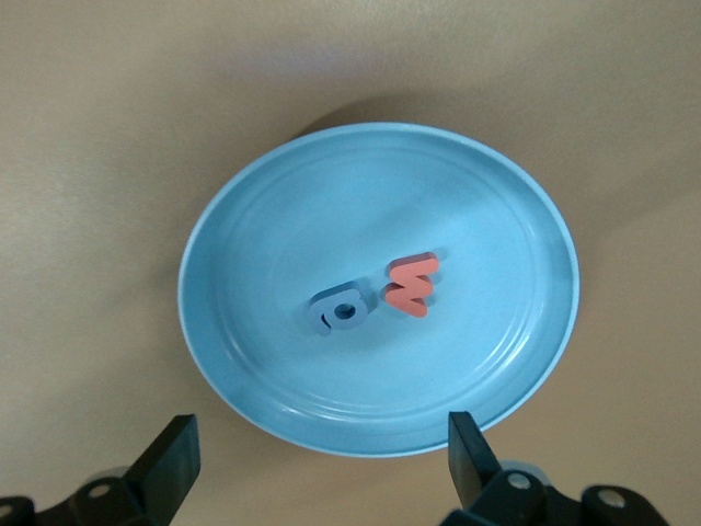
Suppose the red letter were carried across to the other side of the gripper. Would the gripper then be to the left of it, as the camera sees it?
no

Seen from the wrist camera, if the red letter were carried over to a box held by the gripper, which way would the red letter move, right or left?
left

